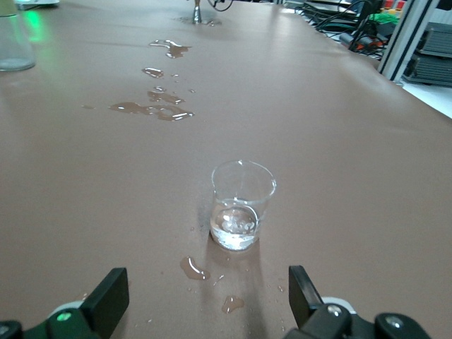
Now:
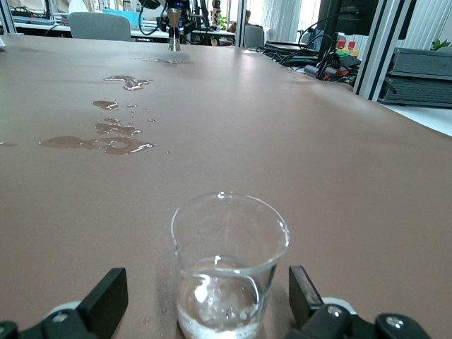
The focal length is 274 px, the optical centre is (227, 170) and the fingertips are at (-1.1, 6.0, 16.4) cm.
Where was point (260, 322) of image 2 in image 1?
[256, 235]
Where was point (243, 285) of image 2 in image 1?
[249, 216]
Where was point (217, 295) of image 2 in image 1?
[233, 220]
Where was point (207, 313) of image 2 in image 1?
[227, 225]
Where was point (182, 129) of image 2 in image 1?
[216, 100]
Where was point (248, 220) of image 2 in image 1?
[255, 178]
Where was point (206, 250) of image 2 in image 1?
[228, 195]
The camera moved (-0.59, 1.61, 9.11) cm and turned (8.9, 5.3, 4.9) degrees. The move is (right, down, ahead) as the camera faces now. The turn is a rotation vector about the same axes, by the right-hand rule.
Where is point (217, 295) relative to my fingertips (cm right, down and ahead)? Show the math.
In image 1: (233, 220)
Lens distortion: small
With the camera's turn undone = (233, 220) rotated by (-8.9, -5.3, -4.9) degrees = (214, 266)
Parallax in y = 266 - 295 = -29 px
Pixels from centre = 266 - 170 = 96 px
Depth = (focal length * move down - pixels from centre * move ahead) / parallax = (274 * 1.61 - 96 * 9.11) / (-29) = (441.14 - 874.56) / (-29) = -433.42 / (-29) = 14.9 cm
Right of the camera = (x - centre x) * depth / focal length = (217 - 227) * 14.9 / 274 = -0.5 cm
Down from the camera = (y - centre y) * depth / focal length = (295 - 170) * 14.9 / 274 = 6.8 cm
From the fingertips = (right, down, depth) - fingertips = (-0.5, 6.8, 14.9) - (-1.1, 6.0, 16.4) = (0.6, 0.8, -1.5) cm
Between the fingers? yes
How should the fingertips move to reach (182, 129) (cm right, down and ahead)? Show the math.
In image 1: (216, 100)
Lens distortion: small
With the camera's turn undone = (216, 100) rotated by (-8.9, -5.3, -4.9) degrees = (187, 146)
Parallax in y = 146 - 129 = 17 px
Pixels from centre = 146 - 170 = -24 px
Depth = (focal length * move down - pixels from centre * move ahead) / parallax = (274 * 1.61 - (-24) * 9.11) / 17 = (441.14 - (-218.64)) / 17 = 659.78 / 17 = 38.8 cm
Right of the camera = (x - centre x) * depth / focal length = (182 - 227) * 38.8 / 274 = -6.4 cm
Down from the camera = (y - centre y) * depth / focal length = (129 - 170) * 38.8 / 274 = -5.8 cm
From the fingertips = (right, down, depth) - fingertips = (-6.4, -5.8, 38.8) - (-1.1, 6.0, 16.4) = (-5.3, -11.8, 22.4) cm
Between the fingers? no
